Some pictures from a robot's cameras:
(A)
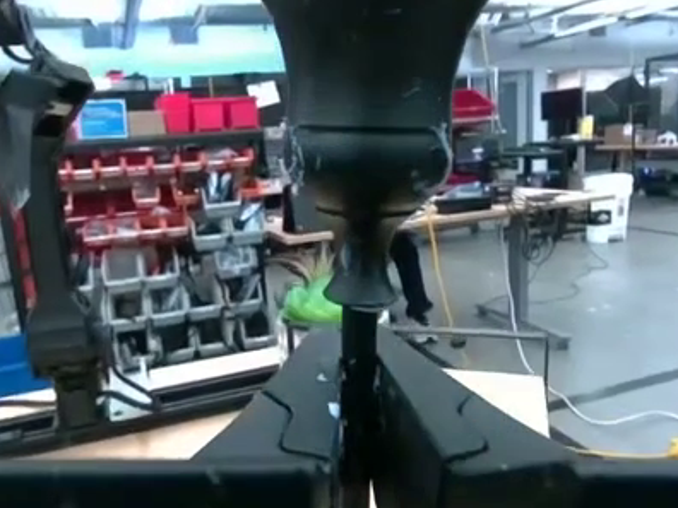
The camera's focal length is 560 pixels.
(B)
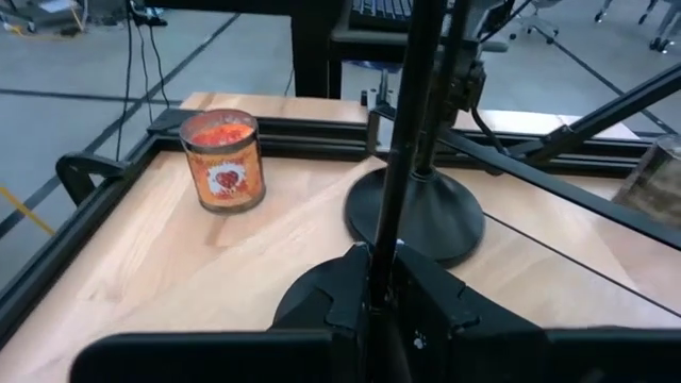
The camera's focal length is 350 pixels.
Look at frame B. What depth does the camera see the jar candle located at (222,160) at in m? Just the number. 0.33
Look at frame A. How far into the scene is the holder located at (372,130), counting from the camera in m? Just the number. 0.08
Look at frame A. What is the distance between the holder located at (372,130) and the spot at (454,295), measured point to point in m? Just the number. 3.74
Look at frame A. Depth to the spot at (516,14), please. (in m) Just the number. 5.07
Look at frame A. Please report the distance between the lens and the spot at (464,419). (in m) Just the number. 0.07
